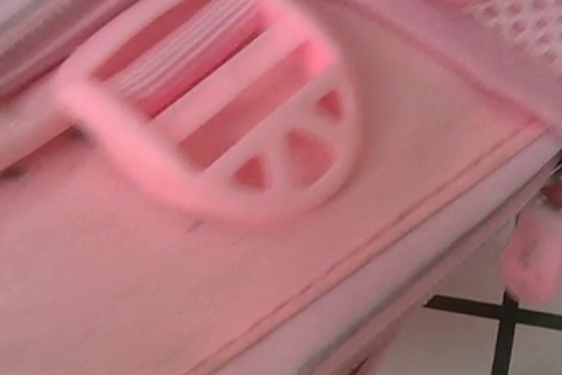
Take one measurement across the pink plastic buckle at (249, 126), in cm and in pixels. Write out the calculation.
Actual size ≈ 3.6 cm
Edges: (134, 8), (322, 201)
Apparent size = √((322 - 134)² + (201 - 8)²) = 269 px
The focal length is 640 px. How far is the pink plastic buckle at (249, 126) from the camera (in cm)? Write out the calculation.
Distance = focal length · actual size / apparent size = 640 · 3.6 / 269 = 8.6 cm
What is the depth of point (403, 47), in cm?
9.3
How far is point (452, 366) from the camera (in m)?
0.160
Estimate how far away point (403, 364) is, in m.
0.163
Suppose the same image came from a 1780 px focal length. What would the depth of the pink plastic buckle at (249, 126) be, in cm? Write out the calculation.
Distance = focal length · actual size / apparent size = 1780 · 3.6 / 269 = 23.8 cm
